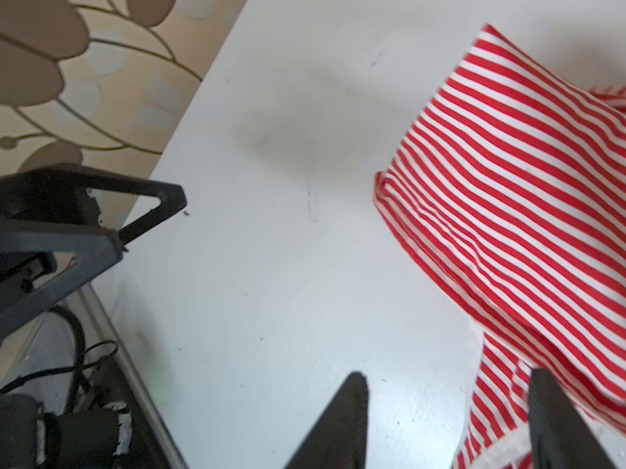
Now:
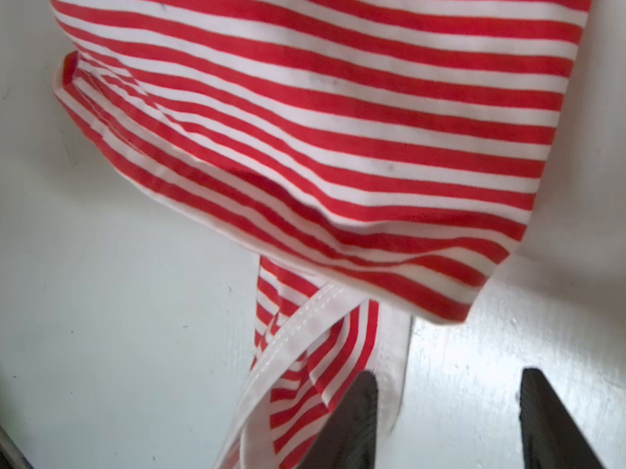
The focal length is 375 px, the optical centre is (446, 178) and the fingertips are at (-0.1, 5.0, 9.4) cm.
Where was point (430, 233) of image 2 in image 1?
out of view
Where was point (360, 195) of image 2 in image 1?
[625, 385]
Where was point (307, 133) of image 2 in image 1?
[604, 343]
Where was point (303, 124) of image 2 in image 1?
[605, 339]
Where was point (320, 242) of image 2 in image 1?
[585, 396]
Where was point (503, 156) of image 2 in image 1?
out of view
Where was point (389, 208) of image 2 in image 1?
out of view
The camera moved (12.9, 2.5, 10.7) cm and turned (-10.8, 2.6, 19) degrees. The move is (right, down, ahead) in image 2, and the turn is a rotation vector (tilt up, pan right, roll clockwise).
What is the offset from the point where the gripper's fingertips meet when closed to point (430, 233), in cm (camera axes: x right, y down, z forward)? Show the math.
Match in image 1: out of view, so can't triangulate
Estimated depth ≈ 10.8 cm
Right of the camera = (x - centre x) · depth / focal length = (430 - 446) · 10.8 / 375 = -0.5 cm
Down from the camera = (y - centre y) · depth / focal length = (233 - 178) · 10.8 / 375 = 1.6 cm
Offset = (right, down, depth) - fingertips = (-0.5, 1.6, 10.8) - (-0.1, 5.0, 9.4) = (-0.4, -3.4, 1.4) cm
Would the fingertips close on that exact spot? no
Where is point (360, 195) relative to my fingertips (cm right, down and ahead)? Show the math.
Match in image 1: (625, 385)
Lens distortion: small
Without the rotation = (625, 385) rotated by (10.8, -2.6, -19) degrees = (635, 240)
Shift in x = 635 - 360 = 275 px
Pixels from centre = 635 - 446 = 189 px
Depth = (focal length · move right - pixels from centre · move ahead) / shift = (375 · 12.9 - 189 · 10.7) / 275 = (4837.5 - 2022.3) / 275 = 2815.2 / 275 = 10.2 cm
Right of the camera = (x - centre x) · depth / focal length = (360 - 446) · 10.2 / 375 = -2.3 cm
Down from the camera = (y - centre y) · depth / focal length = (195 - 178) · 10.2 / 375 = 0.5 cm
Offset = (right, down, depth) - fingertips = (-2.3, 0.5, 10.2) - (-0.1, 5.0, 9.4) = (-2.2, -4.5, 0.8) cm
Would the fingertips close on that exact spot? no
